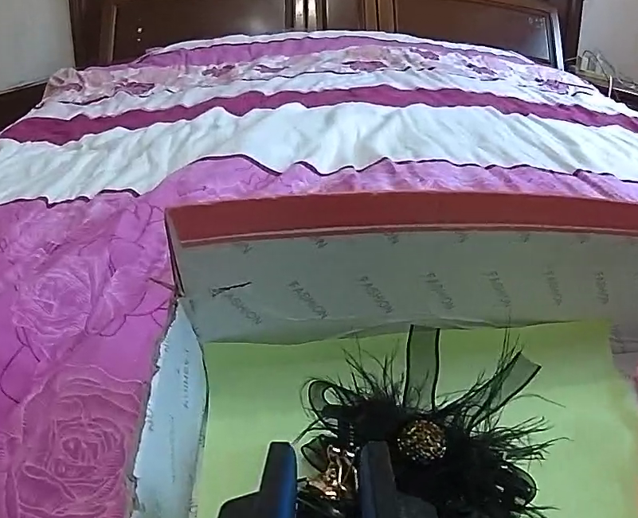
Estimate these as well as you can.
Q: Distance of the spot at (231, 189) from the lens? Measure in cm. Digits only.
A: 38.0
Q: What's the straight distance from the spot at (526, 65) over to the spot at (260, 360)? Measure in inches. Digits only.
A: 58.1
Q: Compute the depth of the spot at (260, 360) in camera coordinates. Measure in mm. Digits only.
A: 196
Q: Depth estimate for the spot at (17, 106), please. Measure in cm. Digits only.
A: 143.9
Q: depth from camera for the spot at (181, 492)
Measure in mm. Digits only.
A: 144
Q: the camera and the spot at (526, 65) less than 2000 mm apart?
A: Yes
